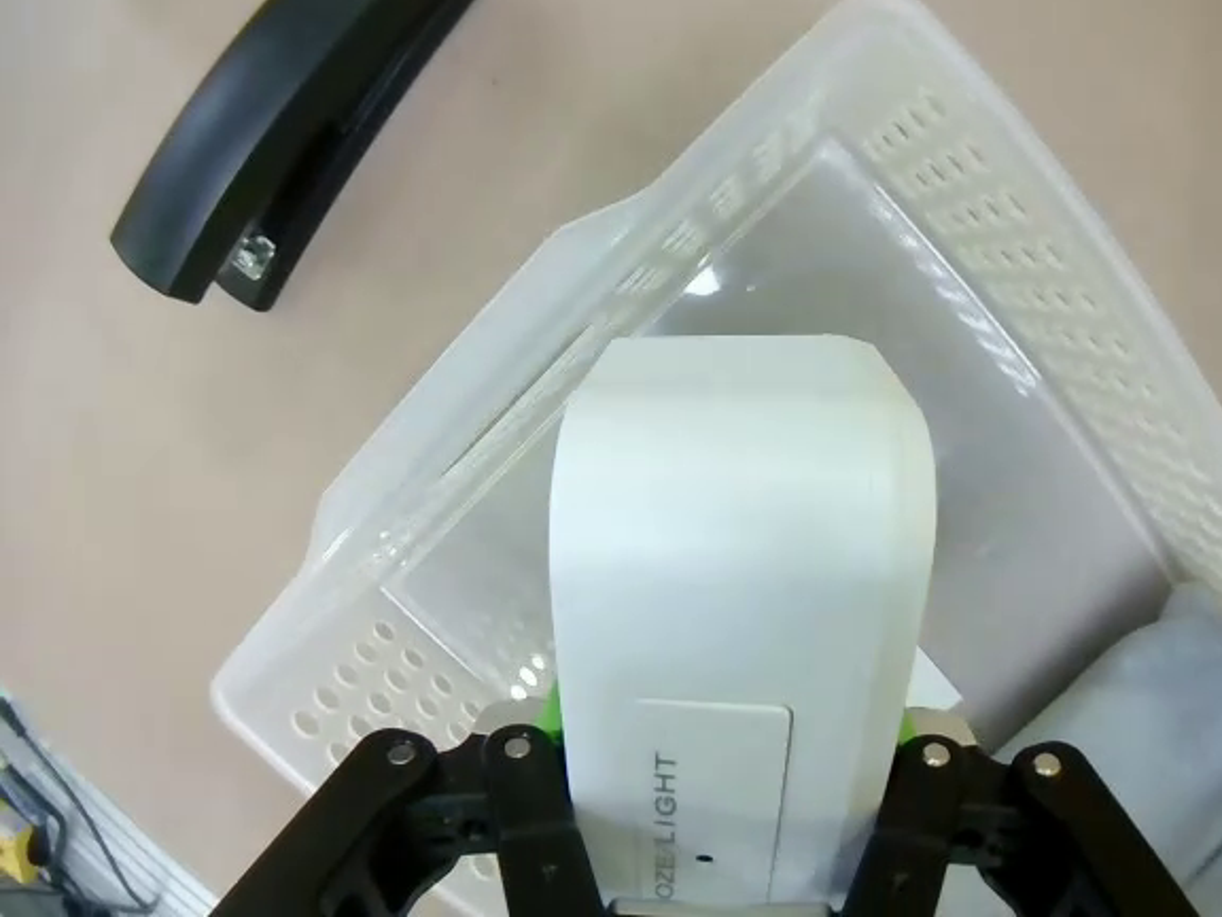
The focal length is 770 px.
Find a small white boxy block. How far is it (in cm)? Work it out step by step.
Position in the image: (737, 538)
Endpoints: (552, 619), (921, 619)
Apparent size = 921 - 552 = 369 px
True size ~ 4.2 cm
Distance from the camera = focal length * true size / apparent size = 770 * 4.2 / 369 = 8.8 cm
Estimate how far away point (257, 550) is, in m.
0.255
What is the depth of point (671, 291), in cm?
20.7
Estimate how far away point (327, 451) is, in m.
0.239
